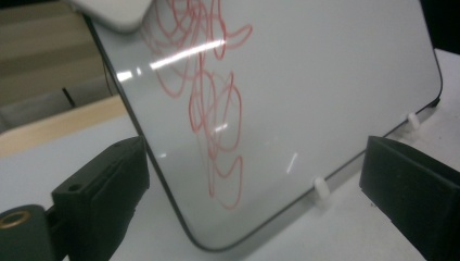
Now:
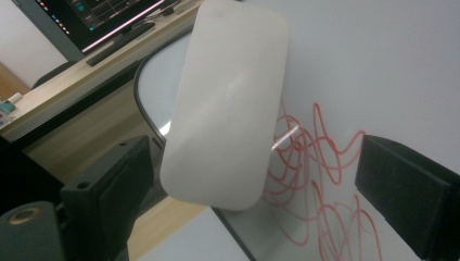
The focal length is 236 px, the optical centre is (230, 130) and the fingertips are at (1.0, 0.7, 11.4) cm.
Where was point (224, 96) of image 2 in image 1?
out of view
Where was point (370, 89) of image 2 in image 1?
out of view
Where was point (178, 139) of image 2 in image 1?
out of view
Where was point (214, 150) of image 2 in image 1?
out of view
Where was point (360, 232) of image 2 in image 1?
[228, 103]
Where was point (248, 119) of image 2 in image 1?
out of view
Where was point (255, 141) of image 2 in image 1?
out of view
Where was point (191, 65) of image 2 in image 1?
out of view
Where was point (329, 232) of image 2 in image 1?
[201, 94]
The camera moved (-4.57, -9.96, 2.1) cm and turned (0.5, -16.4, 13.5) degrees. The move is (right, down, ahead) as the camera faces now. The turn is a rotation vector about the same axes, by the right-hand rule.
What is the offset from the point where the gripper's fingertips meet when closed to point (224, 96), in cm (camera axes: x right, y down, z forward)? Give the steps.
Match in image 1: out of view, so can't triangulate
Depth: about 16.2 cm
Right of the camera = (x - centre x) * depth / focal length = (224 - 230) * 16.2 / 236 = -0.4 cm
Down from the camera = (y - centre y) * depth / focal length = (96 - 130) * 16.2 / 236 = -2.3 cm
From the fingertips = (right, down, depth) - fingertips = (-0.4, -2.3, 16.2) - (1.0, 0.7, 11.4) = (-1.4, -3.0, 4.8) cm
If I closed now, would that point be between the fingertips? no
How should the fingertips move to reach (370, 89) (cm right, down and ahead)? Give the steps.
Match in image 1: out of view, so can't triangulate
Depth: about 18.1 cm
Right of the camera = (x - centre x) * depth / focal length = (370 - 230) * 18.1 / 236 = 10.7 cm
Down from the camera = (y - centre y) * depth / focal length = (89 - 130) * 18.1 / 236 = -3.1 cm
From the fingertips = (right, down, depth) - fingertips = (10.7, -3.1, 18.1) - (1.0, 0.7, 11.4) = (9.7, -3.8, 6.7) cm
If I closed now, would that point be between the fingertips? no
